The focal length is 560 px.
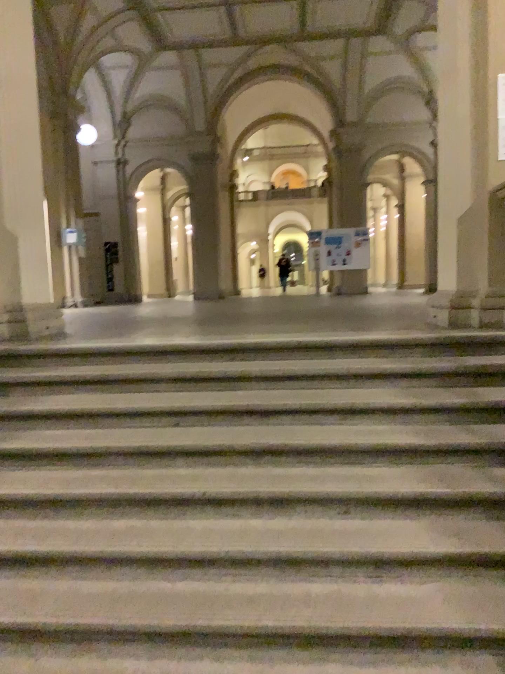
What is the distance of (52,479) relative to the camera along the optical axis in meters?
2.83

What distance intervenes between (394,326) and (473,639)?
2264 millimetres

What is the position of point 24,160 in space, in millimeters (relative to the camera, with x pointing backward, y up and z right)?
(-4691, 1418, -1913)

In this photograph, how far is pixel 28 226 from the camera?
4.73 m

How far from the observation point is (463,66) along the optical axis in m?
4.20

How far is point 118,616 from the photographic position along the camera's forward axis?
2250 millimetres

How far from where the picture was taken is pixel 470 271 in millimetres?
4316

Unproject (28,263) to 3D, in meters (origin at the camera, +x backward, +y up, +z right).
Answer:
(-4.78, 0.57, -1.90)

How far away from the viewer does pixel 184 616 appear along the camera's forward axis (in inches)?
87.9

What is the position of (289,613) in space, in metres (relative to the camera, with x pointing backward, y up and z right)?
(-2.18, -1.11, 0.15)

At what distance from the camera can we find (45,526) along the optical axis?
8.31ft

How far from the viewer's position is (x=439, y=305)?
4.30 m

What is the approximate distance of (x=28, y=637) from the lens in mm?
2521

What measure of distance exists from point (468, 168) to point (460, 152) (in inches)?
5.5

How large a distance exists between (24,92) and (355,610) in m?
4.65
